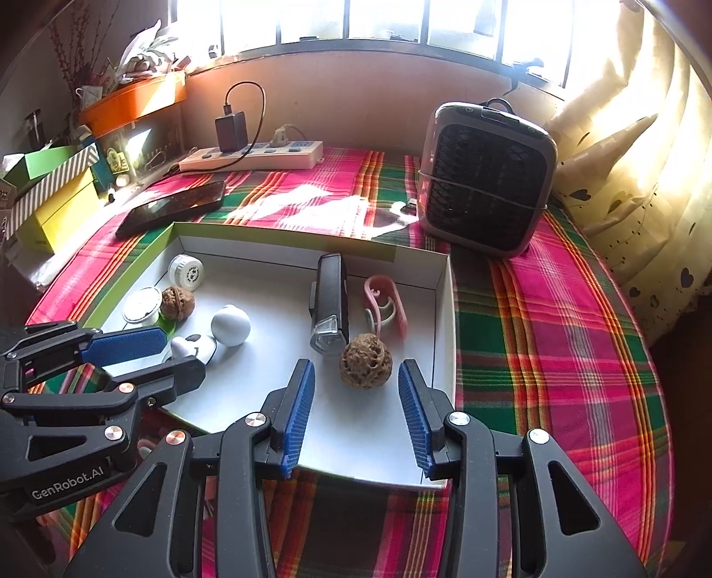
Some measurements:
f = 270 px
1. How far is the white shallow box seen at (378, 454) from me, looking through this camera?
The estimated depth of the white shallow box seen at (378, 454) from the camera is 12.6 cm.
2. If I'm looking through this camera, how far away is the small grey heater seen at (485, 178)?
The camera is separated from the small grey heater seen at (485, 178) by 18.9 cm.
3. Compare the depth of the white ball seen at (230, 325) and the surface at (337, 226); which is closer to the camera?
Comparing the white ball seen at (230, 325) with the surface at (337, 226), the nearer to the camera is the white ball seen at (230, 325).
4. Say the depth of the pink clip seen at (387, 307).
The scene depth at the pink clip seen at (387, 307) is 17.6 cm.
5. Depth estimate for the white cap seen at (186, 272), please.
The camera sees the white cap seen at (186, 272) at a depth of 18.4 cm.
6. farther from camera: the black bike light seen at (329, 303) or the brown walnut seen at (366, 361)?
For the black bike light seen at (329, 303) versus the brown walnut seen at (366, 361), the deeper object is the black bike light.
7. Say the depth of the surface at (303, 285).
The picture puts the surface at (303, 285) at a depth of 20.5 cm.
